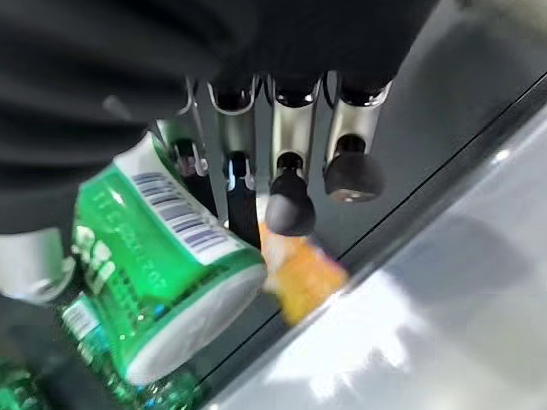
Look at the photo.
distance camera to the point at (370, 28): 68 mm
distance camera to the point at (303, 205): 130 mm
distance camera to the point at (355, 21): 66 mm
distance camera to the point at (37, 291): 79 mm
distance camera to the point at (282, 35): 64 mm
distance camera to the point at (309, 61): 71 mm
